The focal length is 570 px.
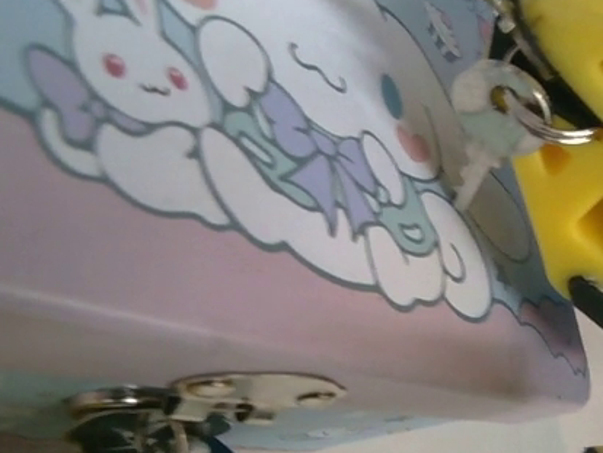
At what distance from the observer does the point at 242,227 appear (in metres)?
0.057

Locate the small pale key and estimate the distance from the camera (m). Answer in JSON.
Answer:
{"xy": [478, 133], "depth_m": 0.079}

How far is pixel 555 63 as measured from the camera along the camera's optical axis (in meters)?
0.066

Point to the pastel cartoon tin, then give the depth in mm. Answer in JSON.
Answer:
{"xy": [165, 251], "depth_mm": 50}

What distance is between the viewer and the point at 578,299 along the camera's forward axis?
0.083 m

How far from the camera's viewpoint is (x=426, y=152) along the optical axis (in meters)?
0.091

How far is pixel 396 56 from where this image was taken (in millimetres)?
97

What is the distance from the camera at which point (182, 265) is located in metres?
0.051

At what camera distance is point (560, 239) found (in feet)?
0.261

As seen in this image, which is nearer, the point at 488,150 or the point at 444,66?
the point at 488,150

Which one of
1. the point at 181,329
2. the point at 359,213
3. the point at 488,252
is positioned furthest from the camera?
the point at 488,252

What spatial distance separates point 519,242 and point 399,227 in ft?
0.126

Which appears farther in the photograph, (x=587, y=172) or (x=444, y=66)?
(x=444, y=66)

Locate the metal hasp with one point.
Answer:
[233, 391]

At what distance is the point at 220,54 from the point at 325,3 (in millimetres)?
29

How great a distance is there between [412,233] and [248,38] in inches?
1.29

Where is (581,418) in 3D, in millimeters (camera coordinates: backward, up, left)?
(-309, -110, -160)

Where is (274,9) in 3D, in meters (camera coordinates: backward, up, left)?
(-0.077, 0.028, 0.003)

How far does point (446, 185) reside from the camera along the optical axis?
0.091 metres

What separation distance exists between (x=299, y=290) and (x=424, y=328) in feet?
0.071
